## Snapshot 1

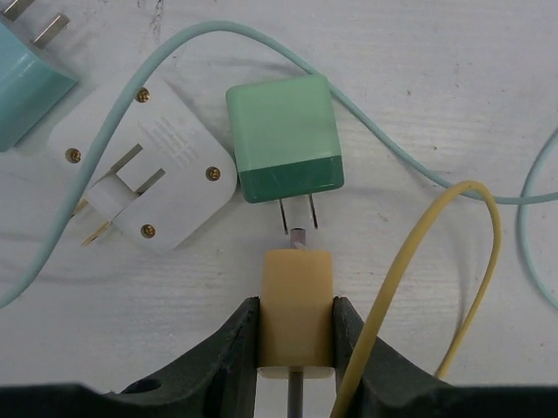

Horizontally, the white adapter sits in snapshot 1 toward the left.
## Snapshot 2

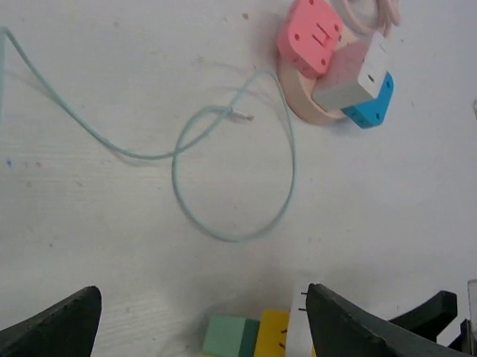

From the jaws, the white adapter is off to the right as seen in the photo.
